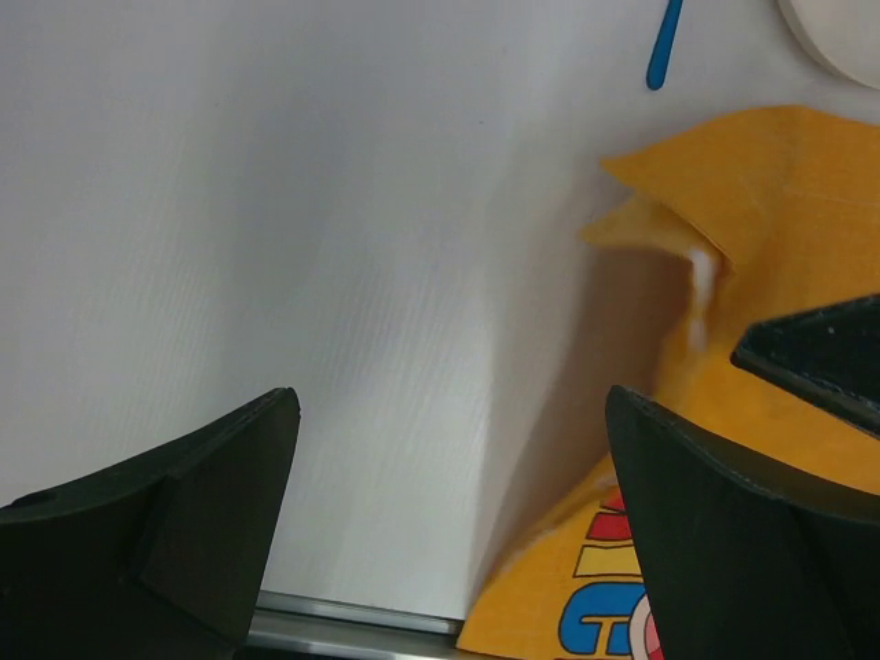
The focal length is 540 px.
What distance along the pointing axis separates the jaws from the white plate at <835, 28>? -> 10.6 inches in the pointing direction.
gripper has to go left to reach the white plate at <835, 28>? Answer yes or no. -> no
